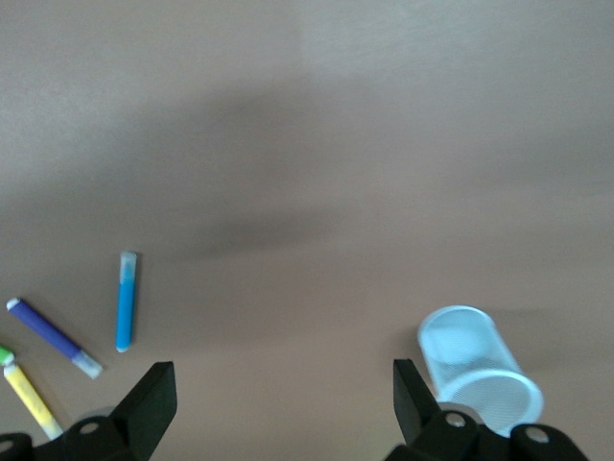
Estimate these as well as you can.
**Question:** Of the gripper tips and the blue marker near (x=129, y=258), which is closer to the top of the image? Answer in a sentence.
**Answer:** The blue marker near (x=129, y=258) is closer to the top edge than the gripper tips.

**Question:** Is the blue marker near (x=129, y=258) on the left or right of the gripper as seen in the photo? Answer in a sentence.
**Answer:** Horizontally, the blue marker near (x=129, y=258) is offset from the gripper to the left.

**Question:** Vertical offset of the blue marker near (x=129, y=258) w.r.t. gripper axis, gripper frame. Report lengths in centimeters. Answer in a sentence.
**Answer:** In the tool frame, the blue marker near (x=129, y=258)'s up/down displacement from the approach line is 0.4 cm up.

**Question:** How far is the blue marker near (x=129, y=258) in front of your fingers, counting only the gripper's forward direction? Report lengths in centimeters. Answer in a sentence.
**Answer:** In the pointing direction, the distance still to close between the jaws and the blue marker near (x=129, y=258) is 23.8 cm.

